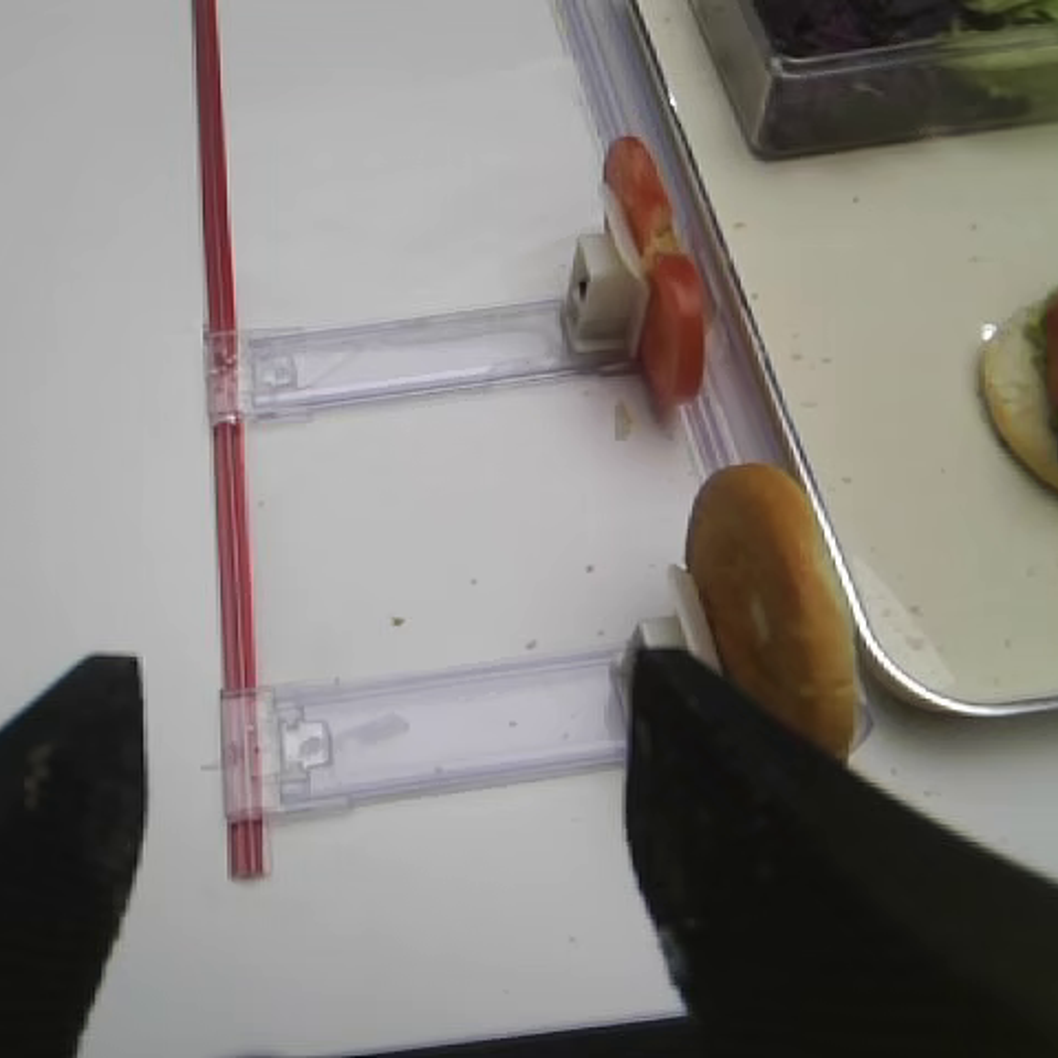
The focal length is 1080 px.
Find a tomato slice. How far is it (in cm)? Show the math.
Pixel: (673, 329)
Endpoints: (671, 254), (671, 408)
Span in the image = 408 - 254 = 154 px
Physical span ≈ 4.9 cm
Distance from the camera = focal length × physical span / span in the image = 1080 × 4.9 / 154 = 34.4 cm
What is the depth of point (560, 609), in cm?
34.5
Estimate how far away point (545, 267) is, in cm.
41.5
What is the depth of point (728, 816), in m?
0.091
